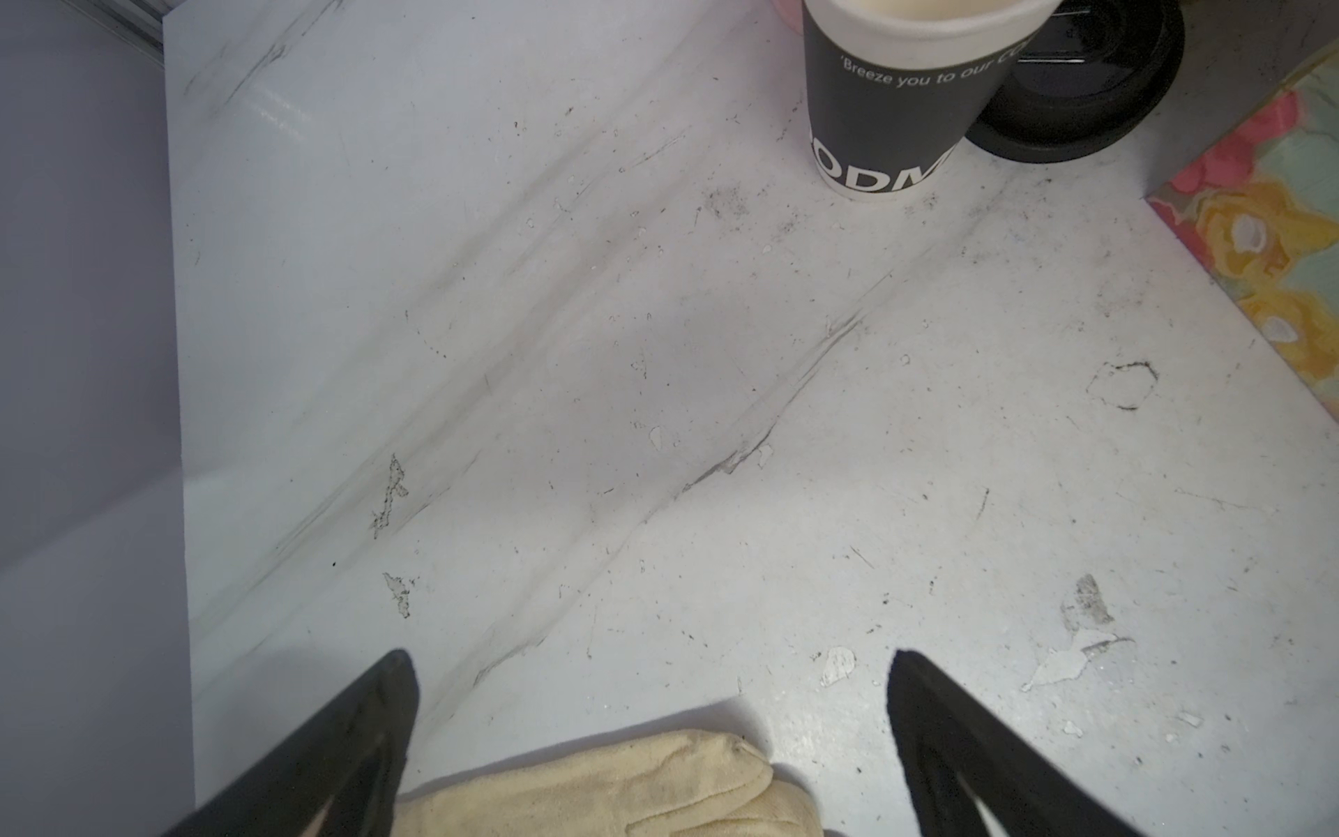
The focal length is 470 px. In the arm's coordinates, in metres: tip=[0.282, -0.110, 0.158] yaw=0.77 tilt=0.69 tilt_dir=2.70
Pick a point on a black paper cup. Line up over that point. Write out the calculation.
Black paper cup: at (904, 79)
Going straight down, the gripper lands at: (732, 574)
Gap right in the image ≈ 0.068 m
Gap up in the image ≈ 0.154 m
Image right, in the arm's axes = (cos(yaw), sin(yaw)) = (cos(0.77), sin(0.77)) = (0.718, 0.696)
Image up, in the arm's axes = (-sin(yaw), cos(yaw)) = (-0.696, 0.718)
Move = gap right · image right + gap up · image up = 0.068 · (0.718, 0.696) + 0.154 · (-0.696, 0.718) = (-0.058, 0.158) m
Target = tip + move = (0.282, -0.110) + (-0.058, 0.158) = (0.224, 0.048) m
Distance to move = √((-0.058)² + 0.158²) = 0.168 m
Already lined up (within 0.02 m)? 0.168 ≥ 0.02, so no
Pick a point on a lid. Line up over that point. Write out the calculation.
Lid: at (1095, 71)
Going straight down, the gripper lands at: (732, 574)
Gap right in the image ≈ 0.161 m
Gap up in the image ≈ 0.199 m
Image right, in the arm's axes = (cos(yaw), sin(yaw)) = (cos(0.77), sin(0.77)) = (0.718, 0.696)
Image up, in the arm's axes = (-sin(yaw), cos(yaw)) = (-0.696, 0.718)
Move = gap right · image right + gap up · image up = 0.161 · (0.718, 0.696) + 0.199 · (-0.696, 0.718) = (-0.023, 0.255) m
Target = tip + move = (0.282, -0.110) + (-0.023, 0.255) = (0.259, 0.145) m
Distance to move = √((-0.023)² + 0.255²) = 0.256 m
Already lined up (within 0.02 m)? 0.256 ≥ 0.02, so no
